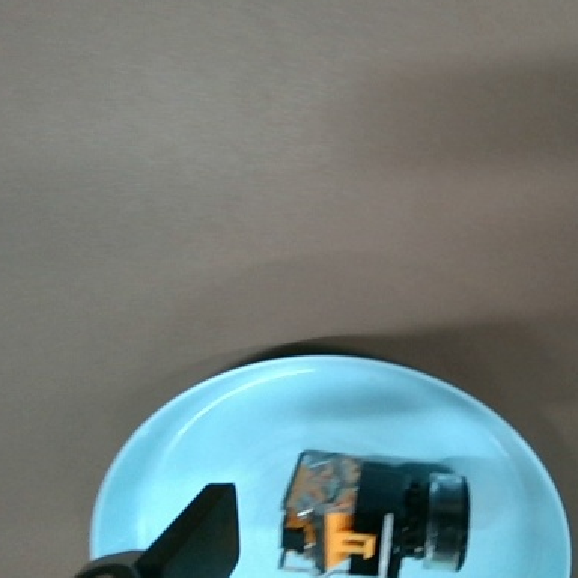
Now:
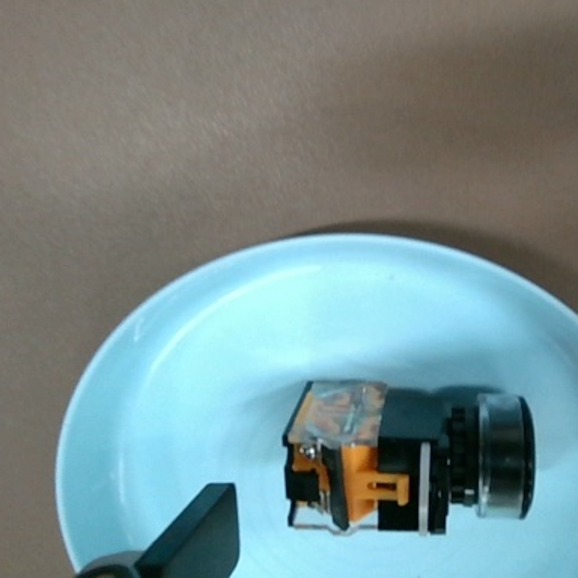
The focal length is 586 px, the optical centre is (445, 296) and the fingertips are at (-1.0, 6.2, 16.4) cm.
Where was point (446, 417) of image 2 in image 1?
[405, 490]
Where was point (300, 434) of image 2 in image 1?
[294, 501]
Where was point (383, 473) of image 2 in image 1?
[355, 533]
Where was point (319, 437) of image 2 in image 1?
[310, 505]
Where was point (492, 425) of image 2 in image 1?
[440, 499]
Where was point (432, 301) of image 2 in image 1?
[399, 400]
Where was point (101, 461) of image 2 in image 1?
[129, 515]
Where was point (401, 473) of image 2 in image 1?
[370, 533]
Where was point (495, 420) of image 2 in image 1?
[442, 496]
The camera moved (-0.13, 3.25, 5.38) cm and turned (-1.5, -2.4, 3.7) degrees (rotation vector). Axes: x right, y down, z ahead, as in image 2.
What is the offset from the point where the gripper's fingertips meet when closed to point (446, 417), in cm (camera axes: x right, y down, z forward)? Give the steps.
In image 1: (405, 490)
Lens distortion: small
Without the rotation = (405, 490) rotated by (1.5, 2.4, -3.7) degrees = (442, 474)
Disparity in y = 474 - 417 = 57 px
Pixels from centre = 474 - 296 = 178 px
Depth = (focal length · move down - pixels from centre · move ahead) / disparity = (586 · 3.25 - 178 · 5.38) / 57 = (1904.5 - 957.64) / 57 = 946.86 / 57 = 16.6 cm
Right of the camera = (x - centre x) · depth / focal length = (446 - 445) · 16.6 / 586 = 0.0 cm
Down from the camera = (y - centre y) · depth / focal length = (417 - 296) · 16.6 / 586 = 3.4 cm
Offset = (right, down, depth) - fingertips = (0.0, 3.4, 16.6) - (-1.0, 6.2, 16.4) = (1.0, -2.8, 0.2) cm
Between the fingers? no
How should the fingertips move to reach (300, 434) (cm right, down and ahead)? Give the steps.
In image 1: (294, 501)
Lens distortion: small
Without the rotation = (294, 501) rotated by (1.5, 2.4, -3.7) degrees = (334, 490)
Disparity in y = 490 - 434 = 56 px
Pixels from centre = 490 - 296 = 194 px
Depth = (focal length · move down - pixels from centre · move ahead) / disparity = (586 · 3.25 - 194 · 5.38) / 56 = (1904.5 - 1043.72) / 56 = 860.78 / 56 = 15.4 cm
Right of the camera = (x - centre x) · depth / focal length = (300 - 445) · 15.4 / 586 = -3.8 cm
Down from the camera = (y - centre y) · depth / focal length = (434 - 296) · 15.4 / 586 = 3.6 cm
Offset = (right, down, depth) - fingertips = (-3.8, 3.6, 15.4) - (-1.0, 6.2, 16.4) = (-2.8, -2.6, -1.0) cm
Between the fingers? no
